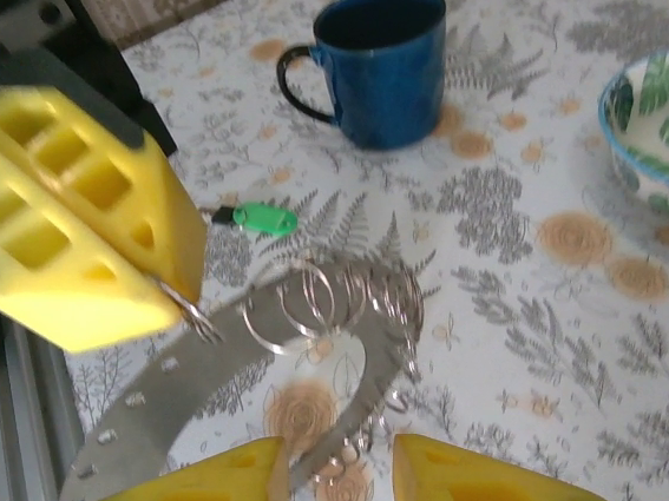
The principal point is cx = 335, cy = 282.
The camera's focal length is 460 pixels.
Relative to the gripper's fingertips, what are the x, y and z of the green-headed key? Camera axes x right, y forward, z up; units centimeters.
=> (-5.3, 23.8, 8.1)
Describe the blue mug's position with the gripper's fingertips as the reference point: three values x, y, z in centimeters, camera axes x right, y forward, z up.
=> (2.7, 19.4, 17.2)
